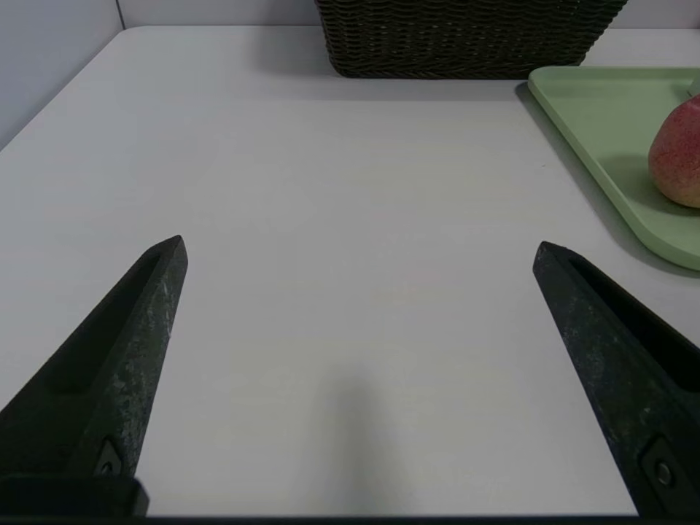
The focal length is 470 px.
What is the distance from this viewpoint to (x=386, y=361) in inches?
8.31

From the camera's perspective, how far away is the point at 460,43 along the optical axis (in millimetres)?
416

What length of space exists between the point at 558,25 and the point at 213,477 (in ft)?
1.41

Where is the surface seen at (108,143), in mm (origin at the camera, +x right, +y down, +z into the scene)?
(-183, -90, 344)

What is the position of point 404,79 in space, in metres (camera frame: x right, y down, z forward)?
(0.050, -0.171, 0.442)

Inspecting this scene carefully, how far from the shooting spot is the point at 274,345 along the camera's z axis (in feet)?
0.70

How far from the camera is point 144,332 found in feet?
0.30

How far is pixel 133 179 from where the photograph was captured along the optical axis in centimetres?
30.9

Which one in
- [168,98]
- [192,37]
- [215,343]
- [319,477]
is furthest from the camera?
[192,37]

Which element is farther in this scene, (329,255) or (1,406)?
(329,255)

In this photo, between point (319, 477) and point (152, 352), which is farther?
point (319, 477)

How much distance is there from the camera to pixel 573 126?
1.244ft

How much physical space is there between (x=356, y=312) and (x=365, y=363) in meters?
0.03

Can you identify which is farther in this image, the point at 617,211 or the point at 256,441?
the point at 617,211

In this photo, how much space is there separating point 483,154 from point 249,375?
0.24m

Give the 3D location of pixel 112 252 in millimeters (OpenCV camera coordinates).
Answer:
(-133, -5, 256)

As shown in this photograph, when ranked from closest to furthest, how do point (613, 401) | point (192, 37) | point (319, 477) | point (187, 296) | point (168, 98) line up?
1. point (613, 401)
2. point (319, 477)
3. point (187, 296)
4. point (168, 98)
5. point (192, 37)

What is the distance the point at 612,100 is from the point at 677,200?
0.16 metres

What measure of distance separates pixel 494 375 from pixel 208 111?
0.31m

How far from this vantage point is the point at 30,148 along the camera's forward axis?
33.8 centimetres

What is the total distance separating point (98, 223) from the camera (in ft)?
0.90

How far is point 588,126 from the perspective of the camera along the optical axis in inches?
14.94

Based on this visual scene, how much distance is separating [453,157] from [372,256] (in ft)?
0.40
